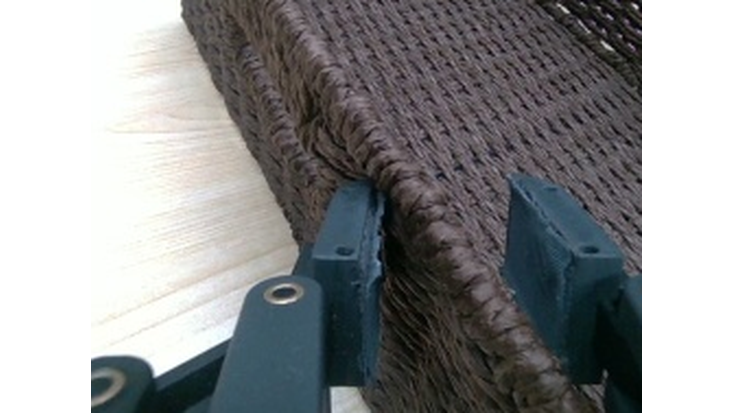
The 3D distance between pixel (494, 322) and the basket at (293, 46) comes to 8.8 cm.
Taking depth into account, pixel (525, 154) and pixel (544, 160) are 1.1 cm apart.
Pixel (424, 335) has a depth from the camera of 9.6 cm.
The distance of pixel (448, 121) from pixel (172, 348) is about 17.1 cm.
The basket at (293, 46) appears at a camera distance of 12.4 cm.
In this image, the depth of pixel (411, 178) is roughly 8.9 cm.
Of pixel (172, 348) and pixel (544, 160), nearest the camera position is pixel (172, 348).
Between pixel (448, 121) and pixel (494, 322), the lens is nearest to pixel (494, 322).
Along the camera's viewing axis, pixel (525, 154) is 24.9 cm out.
